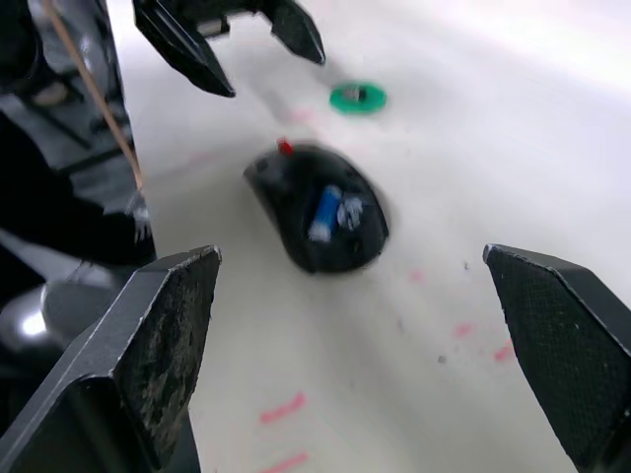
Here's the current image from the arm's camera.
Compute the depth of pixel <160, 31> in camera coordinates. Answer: 0.217 metres.
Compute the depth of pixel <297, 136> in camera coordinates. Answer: 0.287 metres.
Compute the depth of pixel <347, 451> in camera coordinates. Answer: 0.144 metres.
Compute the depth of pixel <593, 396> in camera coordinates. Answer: 0.064 metres.
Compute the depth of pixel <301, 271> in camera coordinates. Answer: 0.205 metres.
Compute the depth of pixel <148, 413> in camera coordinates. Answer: 0.062 metres.
